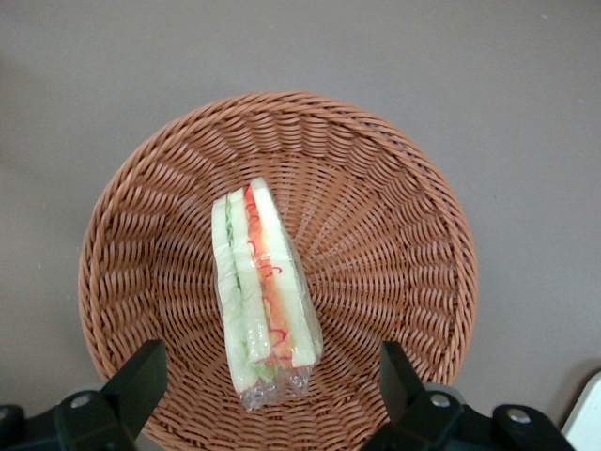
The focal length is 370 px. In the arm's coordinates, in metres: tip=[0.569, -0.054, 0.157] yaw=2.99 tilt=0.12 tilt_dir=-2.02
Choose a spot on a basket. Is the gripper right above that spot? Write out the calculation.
Basket: pixel (394, 235)
Where the gripper would land: (278, 320)
Offset right in the image ≈ 0.096 m
Offset up in the image ≈ 0.039 m
Image right, in the arm's axes = (cos(yaw), sin(yaw)) = (cos(2.99), sin(2.99)) = (-0.989, 0.151)
Image up, in the arm's axes = (-sin(yaw), cos(yaw)) = (-0.151, -0.989)
Move = offset right * image right + offset up * image up = 0.096 * (-0.989, 0.151) + 0.039 * (-0.151, -0.989) = (-0.101, -0.024) m
Goal = tip + move = (0.569, -0.054) + (-0.101, -0.024) = (0.468, -0.078) m
Distance to move = sqrt((-0.101)^2 + (-0.024)^2) = 0.104 m
Lined up (within 0.02 m)? 0.104 >= 0.02, so no
